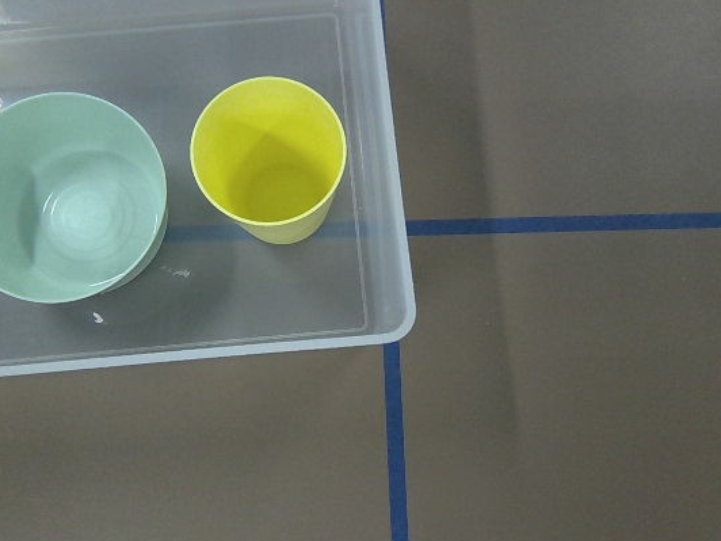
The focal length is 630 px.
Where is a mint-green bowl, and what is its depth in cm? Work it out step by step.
Pixel: (56, 198)
Edge pixels: (56, 92), (56, 301)
Size in the image = 301 - 92 = 209 px
Real size ≈ 11.8 cm
Depth = focal length × real size / size in the image = 630 × 11.8 / 209 = 35.6 cm
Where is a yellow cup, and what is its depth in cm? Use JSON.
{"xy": [267, 141], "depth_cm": 37.1}
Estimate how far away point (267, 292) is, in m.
0.386
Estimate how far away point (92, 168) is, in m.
0.395
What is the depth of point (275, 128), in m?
0.358
